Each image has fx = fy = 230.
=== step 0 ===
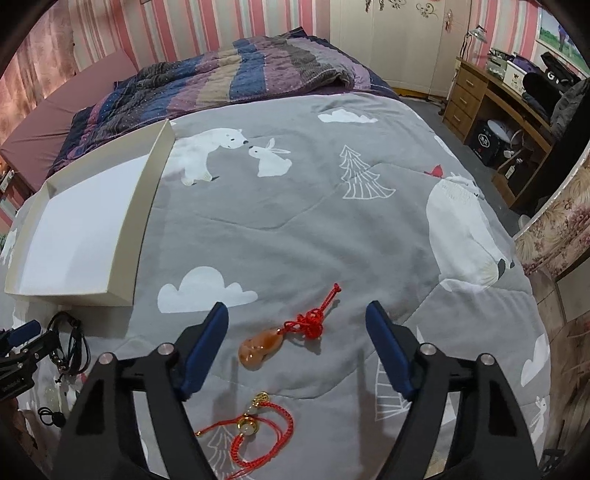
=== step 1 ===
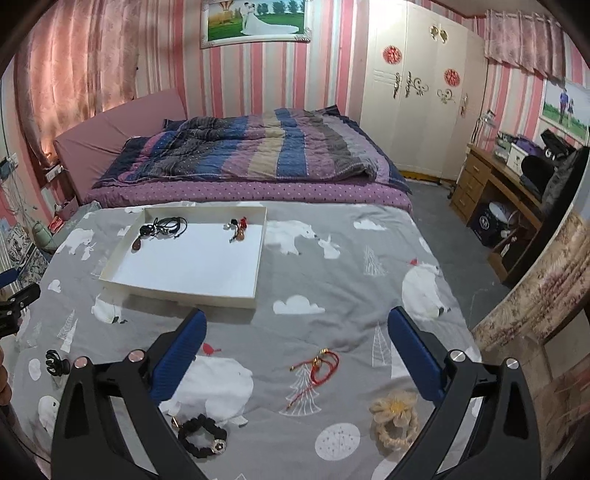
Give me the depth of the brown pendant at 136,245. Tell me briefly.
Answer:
Around 42.2 cm.
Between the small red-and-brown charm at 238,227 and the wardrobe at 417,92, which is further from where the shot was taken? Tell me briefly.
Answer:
My answer is the wardrobe.
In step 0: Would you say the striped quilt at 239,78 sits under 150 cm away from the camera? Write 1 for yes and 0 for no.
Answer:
1
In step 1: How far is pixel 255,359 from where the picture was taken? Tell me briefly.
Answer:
It's 28.9 cm away.
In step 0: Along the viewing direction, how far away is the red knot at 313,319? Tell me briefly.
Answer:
Somewhere near 13.4 cm.
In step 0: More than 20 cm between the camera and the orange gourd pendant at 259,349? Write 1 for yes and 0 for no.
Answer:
0
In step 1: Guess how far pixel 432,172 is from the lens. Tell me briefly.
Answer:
Around 239.1 cm.
